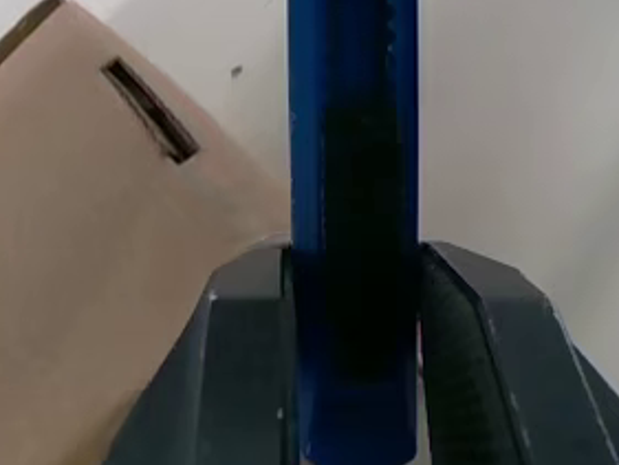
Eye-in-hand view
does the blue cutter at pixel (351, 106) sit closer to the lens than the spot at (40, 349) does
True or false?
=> true
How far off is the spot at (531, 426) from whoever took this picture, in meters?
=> 0.065
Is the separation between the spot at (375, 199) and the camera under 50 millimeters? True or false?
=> false
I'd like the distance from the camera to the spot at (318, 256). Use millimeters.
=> 92
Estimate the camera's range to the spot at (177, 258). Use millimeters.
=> 111
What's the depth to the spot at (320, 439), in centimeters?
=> 9.9
